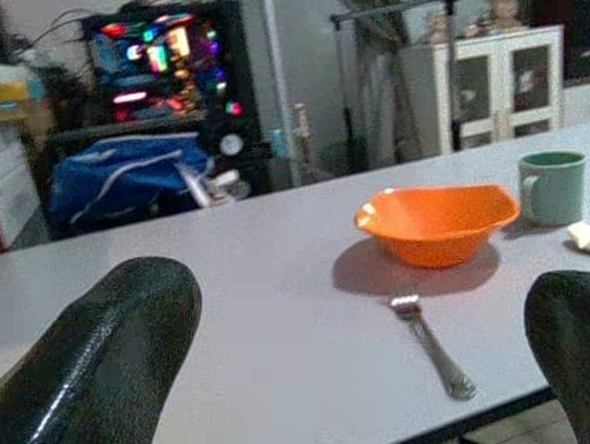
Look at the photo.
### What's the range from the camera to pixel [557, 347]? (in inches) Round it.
4 inches

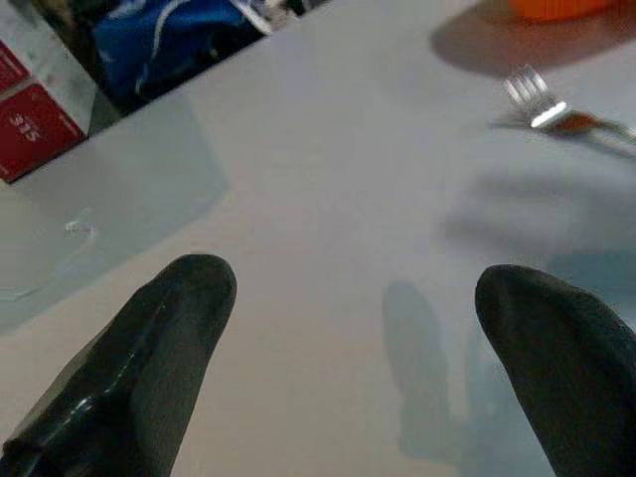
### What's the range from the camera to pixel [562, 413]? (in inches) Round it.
3 inches

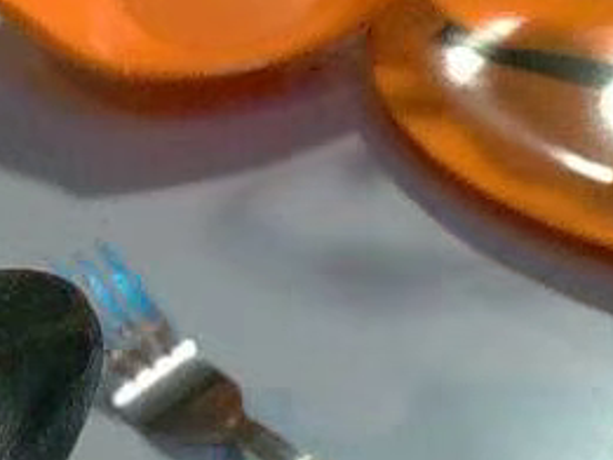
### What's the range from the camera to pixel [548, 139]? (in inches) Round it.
12 inches

